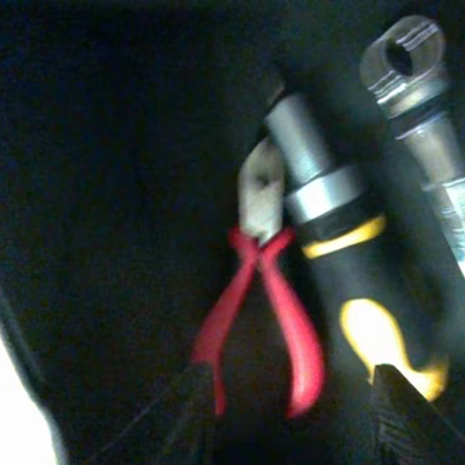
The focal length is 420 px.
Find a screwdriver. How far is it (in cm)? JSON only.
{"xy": [386, 323], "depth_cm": 13.3}
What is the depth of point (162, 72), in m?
0.136
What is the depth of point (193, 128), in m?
0.142
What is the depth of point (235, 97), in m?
0.138
